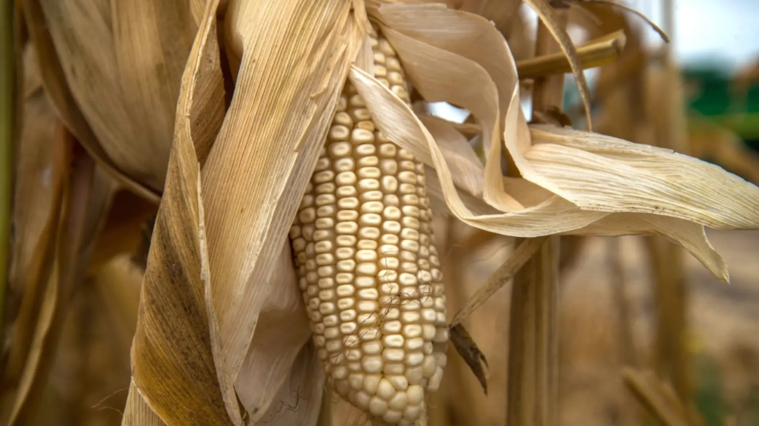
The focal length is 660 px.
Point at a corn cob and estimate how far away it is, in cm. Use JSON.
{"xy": [372, 262], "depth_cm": 26.6}
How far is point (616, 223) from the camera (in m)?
0.29
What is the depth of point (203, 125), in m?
0.28
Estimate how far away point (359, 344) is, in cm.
26.4
